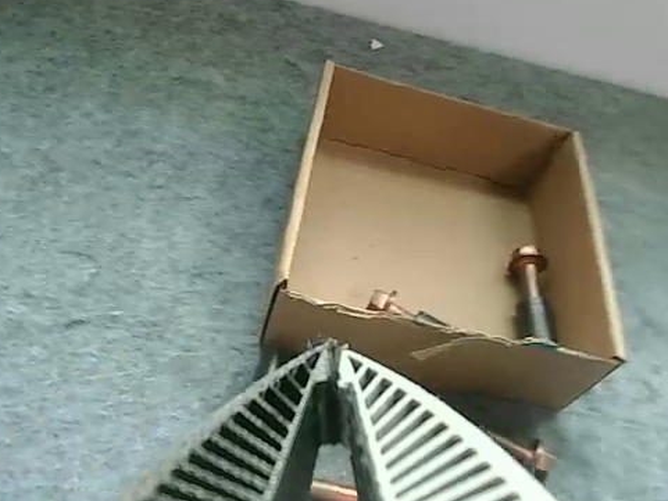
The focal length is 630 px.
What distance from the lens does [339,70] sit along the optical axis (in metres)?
0.334

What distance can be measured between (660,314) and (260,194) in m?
0.227

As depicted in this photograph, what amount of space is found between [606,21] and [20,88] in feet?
1.305

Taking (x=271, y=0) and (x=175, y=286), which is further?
(x=271, y=0)

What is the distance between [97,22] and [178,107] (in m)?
0.090

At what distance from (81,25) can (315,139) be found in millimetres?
201

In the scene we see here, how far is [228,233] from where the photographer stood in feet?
1.029

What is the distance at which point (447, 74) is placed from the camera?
445 millimetres

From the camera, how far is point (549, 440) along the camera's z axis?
0.276m

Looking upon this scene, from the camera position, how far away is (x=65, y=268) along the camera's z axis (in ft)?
0.924

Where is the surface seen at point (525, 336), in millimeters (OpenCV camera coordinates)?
(94, 42, 303)

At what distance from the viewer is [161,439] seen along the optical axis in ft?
0.791

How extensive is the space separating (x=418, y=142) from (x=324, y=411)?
270mm

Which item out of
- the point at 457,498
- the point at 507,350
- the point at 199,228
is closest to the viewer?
the point at 457,498

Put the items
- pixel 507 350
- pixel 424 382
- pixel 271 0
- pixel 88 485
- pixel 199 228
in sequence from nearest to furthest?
1. pixel 88 485
2. pixel 507 350
3. pixel 424 382
4. pixel 199 228
5. pixel 271 0

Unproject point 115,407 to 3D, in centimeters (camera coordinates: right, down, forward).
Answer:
(-8.5, 6.1, 24.6)

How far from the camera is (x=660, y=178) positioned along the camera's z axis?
41.9cm

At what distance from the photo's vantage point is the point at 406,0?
0.464 m

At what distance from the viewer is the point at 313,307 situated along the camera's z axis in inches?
9.63

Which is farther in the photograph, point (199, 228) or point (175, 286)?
point (199, 228)

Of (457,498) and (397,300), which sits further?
(397,300)

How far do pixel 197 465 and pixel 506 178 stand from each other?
0.321 m

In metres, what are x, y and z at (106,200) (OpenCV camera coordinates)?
(-0.111, -0.024, 0.311)
